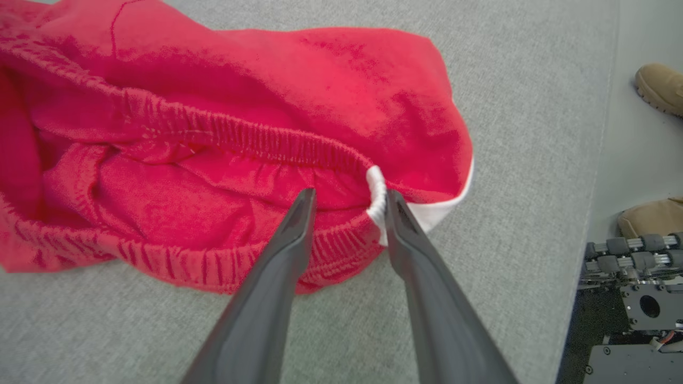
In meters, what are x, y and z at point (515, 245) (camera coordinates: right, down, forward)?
(0.086, 0.031, 0.130)

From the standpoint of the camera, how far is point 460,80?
0.166m

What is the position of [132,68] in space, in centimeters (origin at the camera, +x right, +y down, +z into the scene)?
(-9.3, -5.1, 11.2)

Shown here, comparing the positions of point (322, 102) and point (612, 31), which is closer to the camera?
point (322, 102)

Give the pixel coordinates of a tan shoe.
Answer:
[659,88]

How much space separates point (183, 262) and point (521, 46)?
0.814 ft

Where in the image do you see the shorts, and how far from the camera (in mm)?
(240, 106), 122 mm

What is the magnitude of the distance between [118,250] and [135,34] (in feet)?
0.313

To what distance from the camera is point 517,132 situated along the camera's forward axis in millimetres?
156

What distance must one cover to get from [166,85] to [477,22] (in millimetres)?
211

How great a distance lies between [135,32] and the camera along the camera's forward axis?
11.4cm

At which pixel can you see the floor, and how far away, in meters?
(629, 150), 0.173 meters

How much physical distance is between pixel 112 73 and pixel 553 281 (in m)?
0.230

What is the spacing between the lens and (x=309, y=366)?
100 mm

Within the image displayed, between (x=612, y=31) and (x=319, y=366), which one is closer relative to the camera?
(x=319, y=366)

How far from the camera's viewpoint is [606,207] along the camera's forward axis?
151 millimetres

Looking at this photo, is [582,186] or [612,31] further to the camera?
[612,31]

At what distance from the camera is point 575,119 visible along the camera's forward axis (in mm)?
168

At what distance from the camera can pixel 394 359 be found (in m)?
0.104

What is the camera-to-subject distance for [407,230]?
0.086 metres
